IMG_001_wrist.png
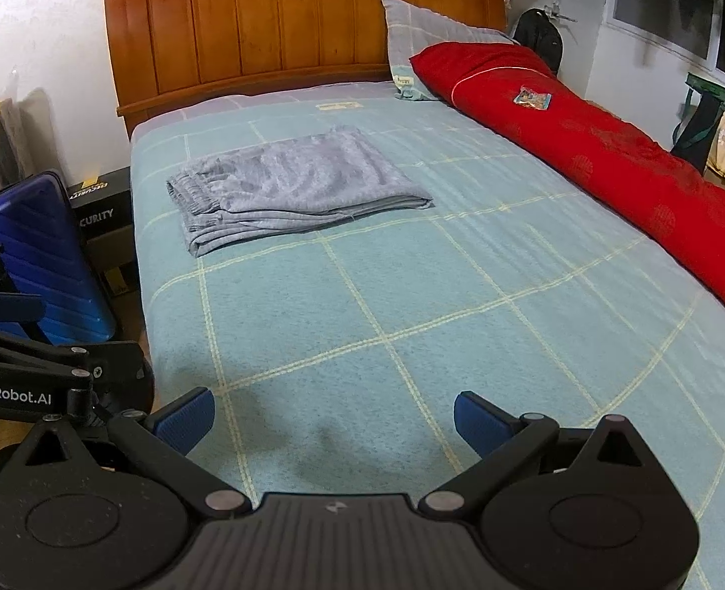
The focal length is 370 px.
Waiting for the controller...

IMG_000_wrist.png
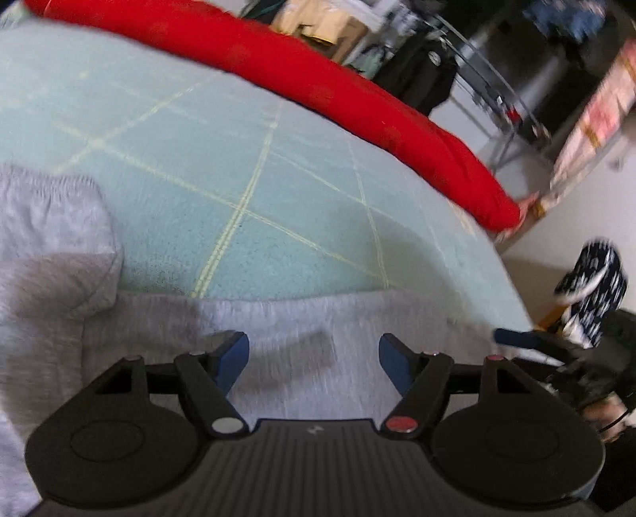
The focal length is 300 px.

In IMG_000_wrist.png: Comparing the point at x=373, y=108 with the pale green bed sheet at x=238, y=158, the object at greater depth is the point at x=373, y=108.
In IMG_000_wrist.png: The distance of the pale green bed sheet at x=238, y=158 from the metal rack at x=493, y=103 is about 105 inches.
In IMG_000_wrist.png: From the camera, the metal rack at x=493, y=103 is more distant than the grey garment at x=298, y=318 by 68 inches.
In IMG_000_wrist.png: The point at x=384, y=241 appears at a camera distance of 14 inches.
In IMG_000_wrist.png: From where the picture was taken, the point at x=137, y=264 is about 6 inches away.
